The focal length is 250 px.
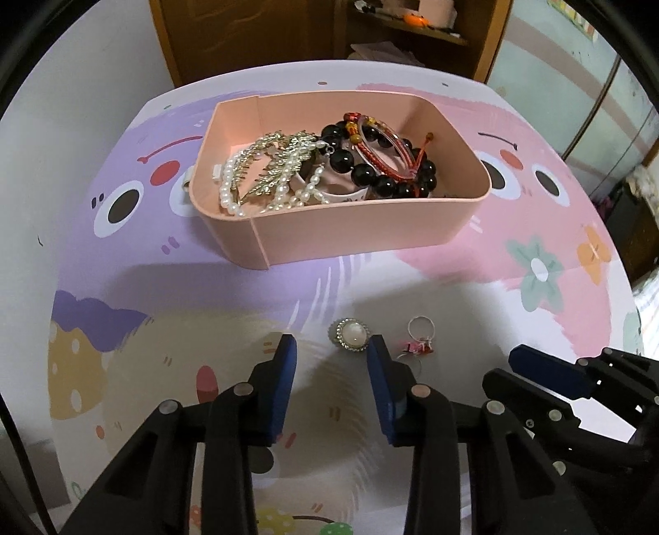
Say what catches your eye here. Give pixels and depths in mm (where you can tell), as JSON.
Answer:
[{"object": "thin ring", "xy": [420, 326]}, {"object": "round pearl brooch", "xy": [349, 334], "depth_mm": 133}, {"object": "black bead bracelet", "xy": [370, 173]}, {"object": "small pink-and-red charm", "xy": [418, 349], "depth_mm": 127}, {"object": "pink tray", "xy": [350, 226], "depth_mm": 125}, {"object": "red bangle", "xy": [387, 152]}]

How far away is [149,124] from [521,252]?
45.1 cm

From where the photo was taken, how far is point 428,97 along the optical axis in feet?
0.85

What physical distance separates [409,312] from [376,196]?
2.93 inches

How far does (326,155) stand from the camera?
0.14 meters

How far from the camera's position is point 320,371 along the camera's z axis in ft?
0.41

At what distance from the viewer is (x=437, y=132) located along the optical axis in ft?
0.55

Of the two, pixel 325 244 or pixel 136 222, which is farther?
pixel 136 222

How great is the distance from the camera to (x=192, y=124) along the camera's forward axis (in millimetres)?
222

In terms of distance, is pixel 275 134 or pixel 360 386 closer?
pixel 360 386

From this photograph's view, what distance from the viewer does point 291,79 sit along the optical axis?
268mm

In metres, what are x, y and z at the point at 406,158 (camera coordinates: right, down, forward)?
(0.062, -0.095, 0.176)

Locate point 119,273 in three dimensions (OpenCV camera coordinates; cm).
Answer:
(-15.8, -0.5, 14.5)

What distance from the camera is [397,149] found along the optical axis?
180 mm

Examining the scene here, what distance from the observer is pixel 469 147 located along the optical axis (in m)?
0.14

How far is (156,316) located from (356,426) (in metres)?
0.14

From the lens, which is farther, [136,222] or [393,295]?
[136,222]

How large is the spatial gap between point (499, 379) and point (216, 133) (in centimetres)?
23.5
